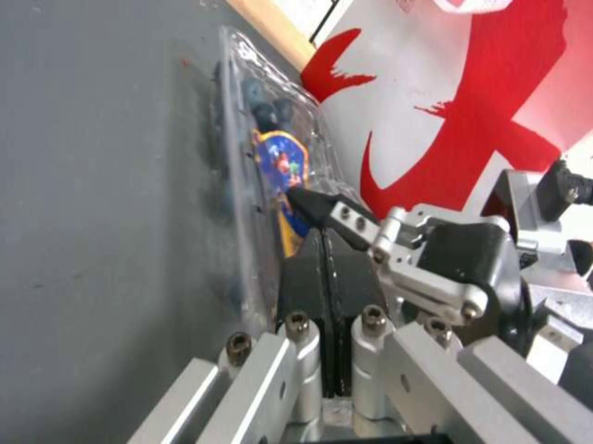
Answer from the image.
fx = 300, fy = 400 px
Distance (the spot at (545,255), the spot at (115,106)) (inches): 9
sensor-to-spot at (123,412) distance (inches): 3
the spot at (377,129) rearward offset from the spot at (494,150) (inches): 3
